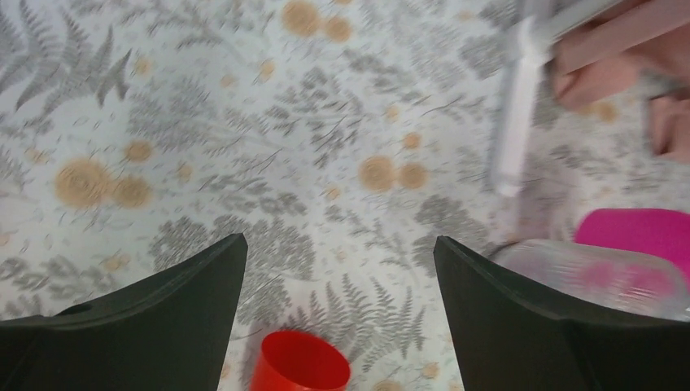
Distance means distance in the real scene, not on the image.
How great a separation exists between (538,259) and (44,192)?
1.313 feet

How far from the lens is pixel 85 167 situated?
316 millimetres

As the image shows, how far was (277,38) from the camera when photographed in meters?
0.358

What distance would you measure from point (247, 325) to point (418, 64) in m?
0.329

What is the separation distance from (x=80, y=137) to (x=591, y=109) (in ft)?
1.872

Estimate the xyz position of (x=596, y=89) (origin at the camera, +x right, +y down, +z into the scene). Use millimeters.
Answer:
(287, -126, 398)

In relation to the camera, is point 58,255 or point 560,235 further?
point 560,235

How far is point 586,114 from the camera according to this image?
0.437 m

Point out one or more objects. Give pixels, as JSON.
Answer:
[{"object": "clear glass", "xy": [598, 276]}]

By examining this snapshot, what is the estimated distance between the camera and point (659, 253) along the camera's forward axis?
0.268 metres

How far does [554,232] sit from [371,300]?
0.240 metres

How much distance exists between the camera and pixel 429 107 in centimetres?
39.1

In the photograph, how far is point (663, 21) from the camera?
287 millimetres

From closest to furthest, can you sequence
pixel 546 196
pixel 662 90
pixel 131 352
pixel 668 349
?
pixel 668 349, pixel 131 352, pixel 546 196, pixel 662 90

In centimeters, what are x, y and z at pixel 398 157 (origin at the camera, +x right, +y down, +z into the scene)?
(5.6, -4.5, 38.0)

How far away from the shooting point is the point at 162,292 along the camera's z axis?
0.086m

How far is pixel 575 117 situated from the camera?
0.433 m

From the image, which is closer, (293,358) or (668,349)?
(668,349)
